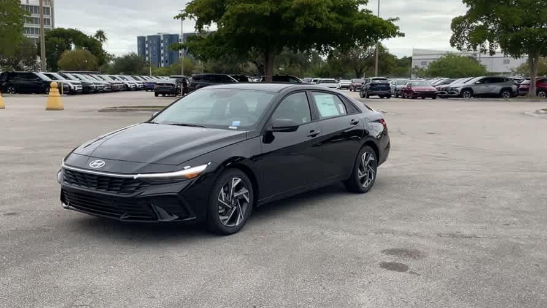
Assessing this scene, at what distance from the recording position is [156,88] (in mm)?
42044

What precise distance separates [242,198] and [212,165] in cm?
56

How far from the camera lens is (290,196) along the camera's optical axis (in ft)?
22.4

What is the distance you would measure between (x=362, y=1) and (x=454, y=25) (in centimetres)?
1464

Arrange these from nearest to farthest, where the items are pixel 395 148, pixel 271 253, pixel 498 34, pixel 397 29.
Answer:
1. pixel 271 253
2. pixel 395 148
3. pixel 397 29
4. pixel 498 34

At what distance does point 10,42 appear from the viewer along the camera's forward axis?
149 feet

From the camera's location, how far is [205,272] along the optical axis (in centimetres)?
481

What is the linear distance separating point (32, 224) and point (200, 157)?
1989 mm

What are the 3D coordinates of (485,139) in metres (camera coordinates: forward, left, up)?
(15.47, -5.26, 0.36)

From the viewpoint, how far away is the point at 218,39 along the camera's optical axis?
34951mm

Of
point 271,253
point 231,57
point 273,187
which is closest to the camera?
point 271,253

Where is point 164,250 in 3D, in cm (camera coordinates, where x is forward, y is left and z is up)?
(539, 96, -85)

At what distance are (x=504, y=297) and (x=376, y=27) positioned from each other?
2968 cm

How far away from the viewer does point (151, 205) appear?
5403 millimetres

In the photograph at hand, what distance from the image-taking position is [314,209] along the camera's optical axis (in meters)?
7.15

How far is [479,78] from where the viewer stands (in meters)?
44.7

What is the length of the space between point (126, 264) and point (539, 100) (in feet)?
133

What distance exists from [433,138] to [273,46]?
20294mm

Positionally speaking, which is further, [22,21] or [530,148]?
[22,21]

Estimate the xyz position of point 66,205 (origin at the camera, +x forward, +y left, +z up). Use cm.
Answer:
(593, 200, -49)

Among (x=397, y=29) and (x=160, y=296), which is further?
(x=397, y=29)

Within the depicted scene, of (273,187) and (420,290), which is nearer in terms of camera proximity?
(420,290)

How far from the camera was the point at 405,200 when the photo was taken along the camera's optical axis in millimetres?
7707
